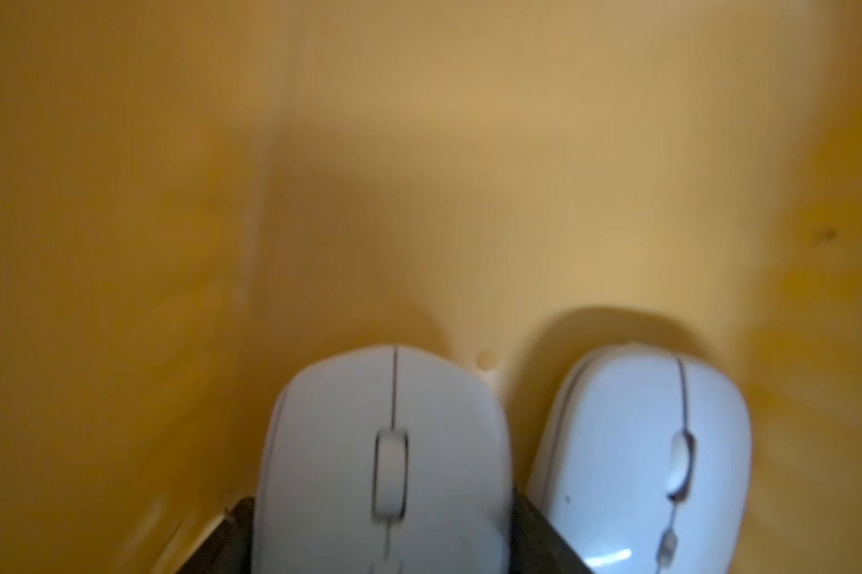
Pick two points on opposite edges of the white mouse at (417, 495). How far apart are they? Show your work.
Physical span ≈ 5.4 cm
Edge pixels: (257, 495), (511, 495)
Apparent span = 511 − 257 = 254 px
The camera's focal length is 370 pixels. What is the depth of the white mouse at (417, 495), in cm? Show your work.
Depth = focal length × physical span / apparent span = 370 × 5.4 / 254 = 7.9 cm
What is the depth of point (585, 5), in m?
0.09
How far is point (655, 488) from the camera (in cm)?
10.0
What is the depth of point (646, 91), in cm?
9.5
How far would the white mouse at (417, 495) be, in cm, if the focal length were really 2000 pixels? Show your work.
Depth = focal length × physical span / apparent span = 2000 × 5.4 / 254 = 42.5 cm
